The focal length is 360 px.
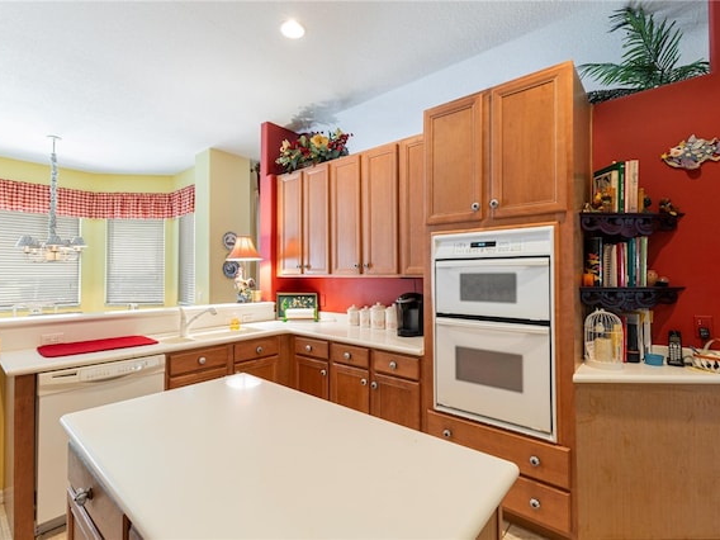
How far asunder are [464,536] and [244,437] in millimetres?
605

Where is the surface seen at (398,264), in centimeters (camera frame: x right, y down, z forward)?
(29, -4, 270)

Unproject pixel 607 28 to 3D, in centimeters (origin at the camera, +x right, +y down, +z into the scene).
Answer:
(150, -146, 216)

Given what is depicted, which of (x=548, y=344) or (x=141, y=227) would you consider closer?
(x=548, y=344)

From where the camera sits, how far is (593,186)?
2.02 meters

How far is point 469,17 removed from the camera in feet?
6.93

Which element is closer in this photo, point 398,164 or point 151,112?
point 398,164

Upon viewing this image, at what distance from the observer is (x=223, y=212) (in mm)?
4590

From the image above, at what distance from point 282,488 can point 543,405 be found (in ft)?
4.92

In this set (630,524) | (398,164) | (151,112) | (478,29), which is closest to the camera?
(630,524)

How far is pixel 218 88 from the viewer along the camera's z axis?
2952 mm

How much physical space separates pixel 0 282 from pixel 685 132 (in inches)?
266

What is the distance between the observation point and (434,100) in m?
3.11

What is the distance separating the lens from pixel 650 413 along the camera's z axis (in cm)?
168

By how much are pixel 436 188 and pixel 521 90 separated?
65 cm

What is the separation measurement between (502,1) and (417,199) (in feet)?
3.97

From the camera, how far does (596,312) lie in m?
1.86

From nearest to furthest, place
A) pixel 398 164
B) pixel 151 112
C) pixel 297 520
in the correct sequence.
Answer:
1. pixel 297 520
2. pixel 398 164
3. pixel 151 112

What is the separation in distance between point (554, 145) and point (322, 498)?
1.80 metres

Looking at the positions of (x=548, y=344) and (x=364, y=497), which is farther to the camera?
(x=548, y=344)

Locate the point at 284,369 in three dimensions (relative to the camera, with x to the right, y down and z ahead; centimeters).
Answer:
(-61, 81, 298)

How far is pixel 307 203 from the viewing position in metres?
3.33

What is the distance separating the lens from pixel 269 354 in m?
2.90
